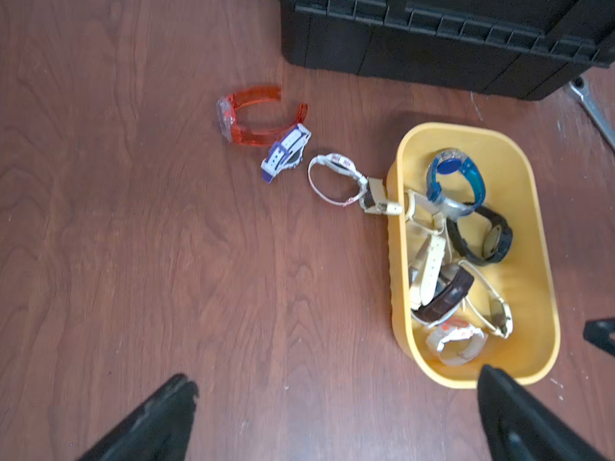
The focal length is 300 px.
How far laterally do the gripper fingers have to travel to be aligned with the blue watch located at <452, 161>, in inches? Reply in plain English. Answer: The lateral move that lines the hand up with the blue watch located at <452, 161> is 5.3in right.
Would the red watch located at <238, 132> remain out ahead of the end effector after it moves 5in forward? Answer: yep
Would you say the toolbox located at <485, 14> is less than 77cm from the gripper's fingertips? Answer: yep
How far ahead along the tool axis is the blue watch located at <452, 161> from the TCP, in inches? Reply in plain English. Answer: The axial distance from the jaws to the blue watch located at <452, 161> is 11.4in.
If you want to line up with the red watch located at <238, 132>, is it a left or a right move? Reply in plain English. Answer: Aligning the TCP with the red watch located at <238, 132> requires a shift to the left.
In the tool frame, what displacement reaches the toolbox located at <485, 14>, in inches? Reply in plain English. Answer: In the end effector's own frame, reaching the toolbox located at <485, 14> takes a move of 5.9in right, 4.6in up and 11.8in forward.
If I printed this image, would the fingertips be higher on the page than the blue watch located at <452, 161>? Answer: Nope.
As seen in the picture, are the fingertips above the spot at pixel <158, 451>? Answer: Yep.
